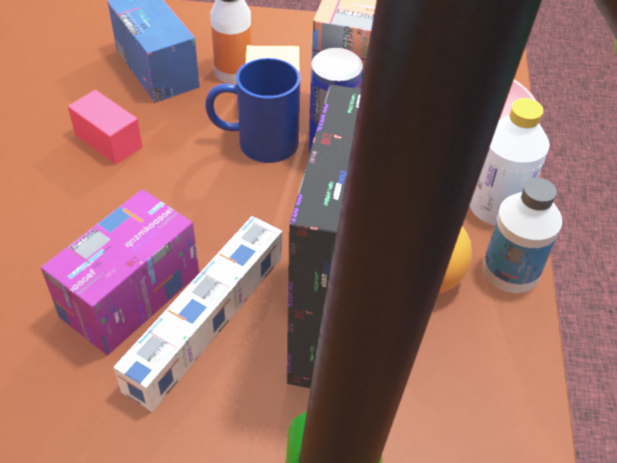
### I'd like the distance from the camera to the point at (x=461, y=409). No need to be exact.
approximately 28 inches

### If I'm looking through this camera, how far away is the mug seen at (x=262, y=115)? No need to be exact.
approximately 34 inches

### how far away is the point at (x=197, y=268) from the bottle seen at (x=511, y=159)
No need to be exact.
approximately 13 inches

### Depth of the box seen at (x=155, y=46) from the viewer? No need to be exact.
approximately 36 inches

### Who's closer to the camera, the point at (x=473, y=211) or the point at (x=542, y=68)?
the point at (x=473, y=211)

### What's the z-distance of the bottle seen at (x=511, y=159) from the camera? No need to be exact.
approximately 31 inches

